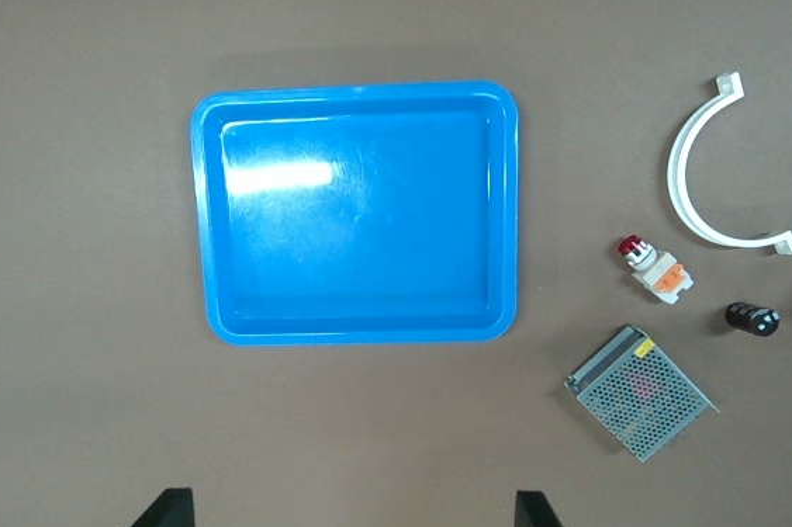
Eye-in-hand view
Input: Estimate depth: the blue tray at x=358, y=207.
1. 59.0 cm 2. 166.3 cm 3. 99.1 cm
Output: 1
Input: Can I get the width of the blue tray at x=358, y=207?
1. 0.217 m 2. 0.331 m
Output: 2
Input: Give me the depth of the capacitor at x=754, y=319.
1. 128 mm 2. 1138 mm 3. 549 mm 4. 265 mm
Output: 3
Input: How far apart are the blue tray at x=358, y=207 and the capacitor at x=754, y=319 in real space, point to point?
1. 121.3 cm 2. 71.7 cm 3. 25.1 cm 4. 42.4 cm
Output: 4
